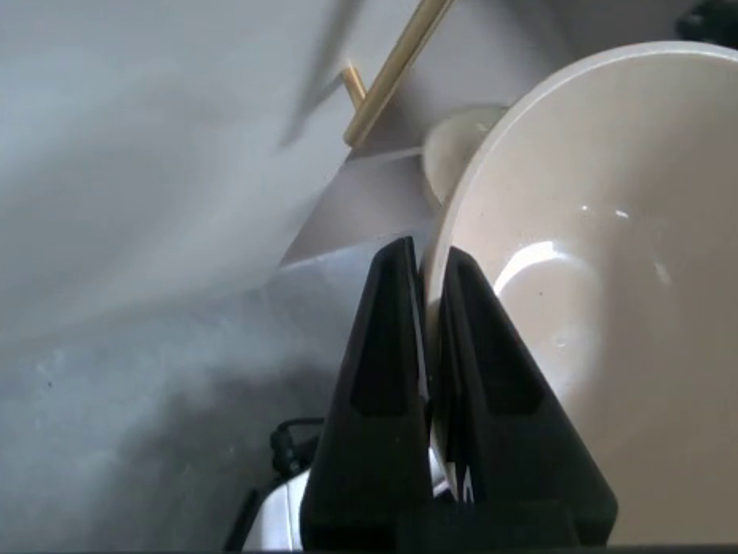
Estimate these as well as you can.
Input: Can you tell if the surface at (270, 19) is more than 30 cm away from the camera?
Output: No.
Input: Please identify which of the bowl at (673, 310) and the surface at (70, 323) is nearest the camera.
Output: bowl at (673, 310)
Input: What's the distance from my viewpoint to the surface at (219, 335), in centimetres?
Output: 77.4
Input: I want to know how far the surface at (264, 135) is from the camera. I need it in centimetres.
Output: 29.9
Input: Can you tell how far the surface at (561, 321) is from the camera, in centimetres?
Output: 18.2
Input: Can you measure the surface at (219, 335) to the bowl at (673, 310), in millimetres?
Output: 682
